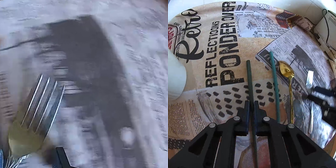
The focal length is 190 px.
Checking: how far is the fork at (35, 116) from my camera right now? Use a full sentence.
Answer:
By my estimate, the fork at (35, 116) is 5 inches from the camera.
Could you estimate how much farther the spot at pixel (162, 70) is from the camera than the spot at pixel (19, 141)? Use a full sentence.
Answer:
Measured from the camera, the spot at pixel (162, 70) sits behind the spot at pixel (19, 141) by 3 inches.
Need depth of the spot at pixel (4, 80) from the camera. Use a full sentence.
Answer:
The z-distance from the camera to the spot at pixel (4, 80) is 5 inches.
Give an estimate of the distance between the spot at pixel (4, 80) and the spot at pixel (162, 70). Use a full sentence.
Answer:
Going straight from the spot at pixel (4, 80) to the spot at pixel (162, 70) covers 6 inches.
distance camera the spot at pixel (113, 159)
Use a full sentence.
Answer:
The camera is separated from the spot at pixel (113, 159) by 5 inches.
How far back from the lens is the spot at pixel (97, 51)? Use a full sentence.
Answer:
The distance from the camera to the spot at pixel (97, 51) is 7 inches.
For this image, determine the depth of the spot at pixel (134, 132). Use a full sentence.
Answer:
In this image, the depth of the spot at pixel (134, 132) is roughly 6 inches.
